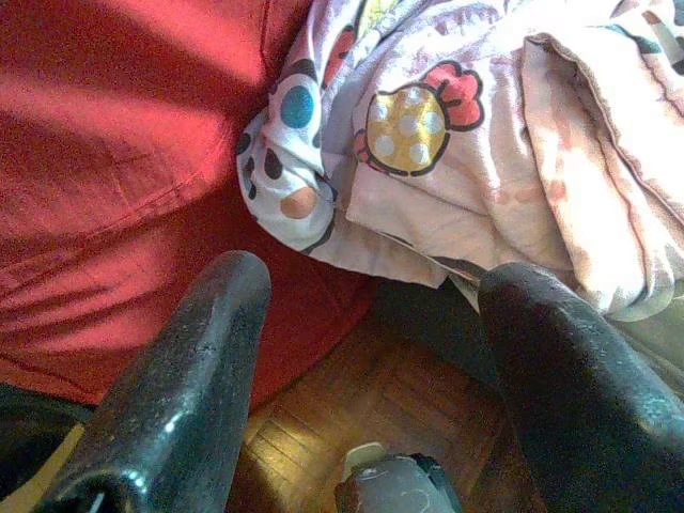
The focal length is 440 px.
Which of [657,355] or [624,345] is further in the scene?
[657,355]

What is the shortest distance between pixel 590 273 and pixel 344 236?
182 mm

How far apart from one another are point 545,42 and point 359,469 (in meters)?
0.33

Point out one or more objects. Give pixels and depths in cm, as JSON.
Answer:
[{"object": "wooden floor", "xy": [374, 406], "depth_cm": 65.1}]

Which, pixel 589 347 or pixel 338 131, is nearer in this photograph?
pixel 589 347

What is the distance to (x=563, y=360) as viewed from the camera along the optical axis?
6.9 cm

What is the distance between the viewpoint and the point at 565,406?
0.07 meters

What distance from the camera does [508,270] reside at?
9.5cm

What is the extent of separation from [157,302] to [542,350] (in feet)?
1.10

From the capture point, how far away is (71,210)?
22.4cm

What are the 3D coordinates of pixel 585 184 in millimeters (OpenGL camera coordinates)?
(163, 48, -283)

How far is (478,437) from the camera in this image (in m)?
0.63

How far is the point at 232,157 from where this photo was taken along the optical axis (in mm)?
331

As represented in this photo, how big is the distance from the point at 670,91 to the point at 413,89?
0.570 ft

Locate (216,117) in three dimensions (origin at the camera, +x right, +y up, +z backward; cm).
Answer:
(-8.2, 9.3, -28.7)

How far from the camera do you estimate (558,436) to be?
0.07 m

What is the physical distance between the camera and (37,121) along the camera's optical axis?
175 millimetres

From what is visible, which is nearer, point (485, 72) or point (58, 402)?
point (485, 72)
